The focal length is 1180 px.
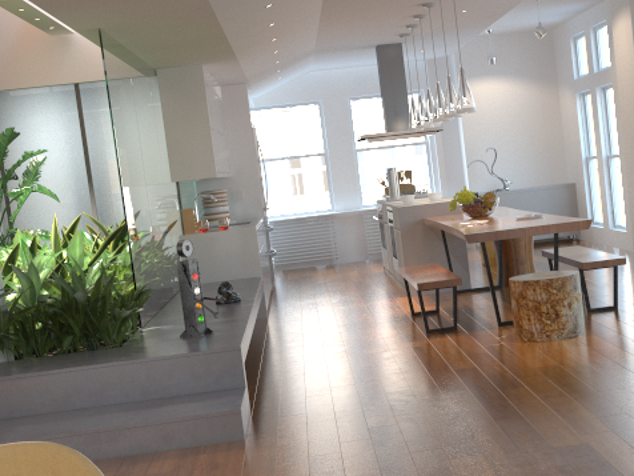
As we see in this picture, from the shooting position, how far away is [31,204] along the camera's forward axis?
1121cm

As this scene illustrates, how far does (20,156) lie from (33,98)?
0.55m

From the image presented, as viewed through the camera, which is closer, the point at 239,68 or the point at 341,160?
the point at 239,68

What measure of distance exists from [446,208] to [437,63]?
513 centimetres

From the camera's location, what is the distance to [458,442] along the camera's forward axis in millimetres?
5089

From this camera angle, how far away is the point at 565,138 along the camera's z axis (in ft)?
49.4

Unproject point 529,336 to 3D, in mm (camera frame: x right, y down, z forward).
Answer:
(1357, 631, 7456)

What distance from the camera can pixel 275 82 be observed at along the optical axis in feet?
47.5

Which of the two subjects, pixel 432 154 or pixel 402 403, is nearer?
pixel 402 403

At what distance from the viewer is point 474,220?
8.96 metres

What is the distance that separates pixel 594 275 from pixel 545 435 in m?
5.97

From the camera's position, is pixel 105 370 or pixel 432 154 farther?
pixel 432 154

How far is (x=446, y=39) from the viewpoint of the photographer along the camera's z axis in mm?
13091

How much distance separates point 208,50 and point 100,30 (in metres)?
1.92

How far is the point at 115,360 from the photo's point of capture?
6.35 m

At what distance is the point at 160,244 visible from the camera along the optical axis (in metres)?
9.25

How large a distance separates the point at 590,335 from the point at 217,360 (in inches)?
99.6

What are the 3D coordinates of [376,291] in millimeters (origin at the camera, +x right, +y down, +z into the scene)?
(589, 528, 11700)

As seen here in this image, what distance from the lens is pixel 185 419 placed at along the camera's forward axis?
5.71 meters

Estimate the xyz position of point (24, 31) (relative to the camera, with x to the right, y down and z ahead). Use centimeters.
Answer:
(-259, -184, 1104)

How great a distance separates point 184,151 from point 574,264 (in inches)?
149

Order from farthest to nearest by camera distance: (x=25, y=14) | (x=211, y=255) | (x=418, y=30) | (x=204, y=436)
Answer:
(x=418, y=30), (x=211, y=255), (x=25, y=14), (x=204, y=436)

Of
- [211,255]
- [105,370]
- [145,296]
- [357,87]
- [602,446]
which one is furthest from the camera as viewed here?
[357,87]
